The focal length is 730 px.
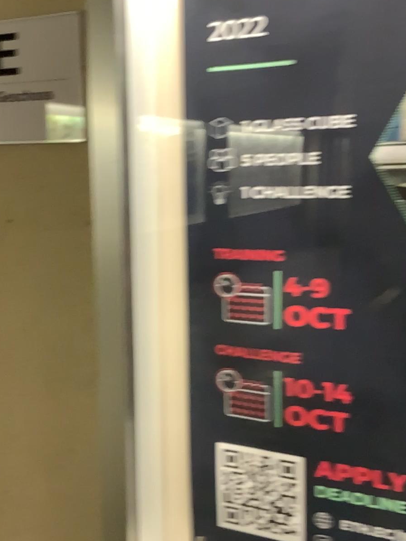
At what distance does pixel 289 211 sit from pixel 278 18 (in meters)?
0.27

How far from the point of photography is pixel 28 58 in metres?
1.25

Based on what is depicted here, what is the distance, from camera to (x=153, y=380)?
1.19 metres

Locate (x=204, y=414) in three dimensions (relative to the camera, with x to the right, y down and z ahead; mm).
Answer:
(2, 227, 1154)

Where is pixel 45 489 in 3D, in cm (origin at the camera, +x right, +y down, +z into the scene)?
(-30, 41, 136)

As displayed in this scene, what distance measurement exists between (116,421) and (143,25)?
59cm

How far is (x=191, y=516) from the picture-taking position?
119 cm

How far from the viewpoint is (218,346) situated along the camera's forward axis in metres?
1.13

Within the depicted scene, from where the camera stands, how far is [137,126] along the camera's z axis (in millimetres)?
1041

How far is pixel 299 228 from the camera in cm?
105

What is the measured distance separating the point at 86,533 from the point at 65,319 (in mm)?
399

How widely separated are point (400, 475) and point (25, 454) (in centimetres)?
70

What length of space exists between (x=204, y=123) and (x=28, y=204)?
391mm

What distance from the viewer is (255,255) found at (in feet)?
3.56

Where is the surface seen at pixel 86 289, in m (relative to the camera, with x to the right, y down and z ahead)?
(-0.20, 0.03, 1.22)

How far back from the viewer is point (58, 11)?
121cm

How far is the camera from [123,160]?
3.37 feet
